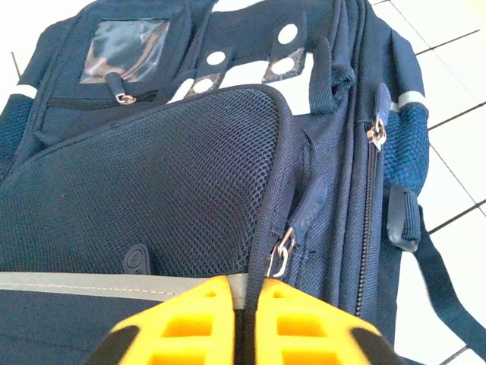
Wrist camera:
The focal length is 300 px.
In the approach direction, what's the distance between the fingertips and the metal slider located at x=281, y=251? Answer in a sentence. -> The remaining forward travel before the fingers are even with the metal slider located at x=281, y=251 is 0.2in.
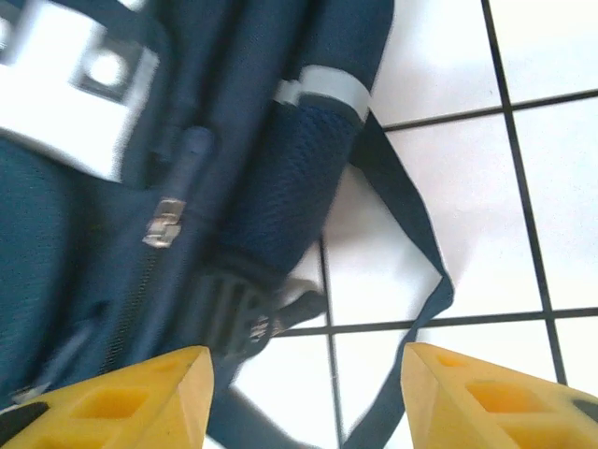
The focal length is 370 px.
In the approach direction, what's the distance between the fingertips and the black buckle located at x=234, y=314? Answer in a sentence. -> The remaining forward travel before the fingers are even with the black buckle located at x=234, y=314 is 1.6in.
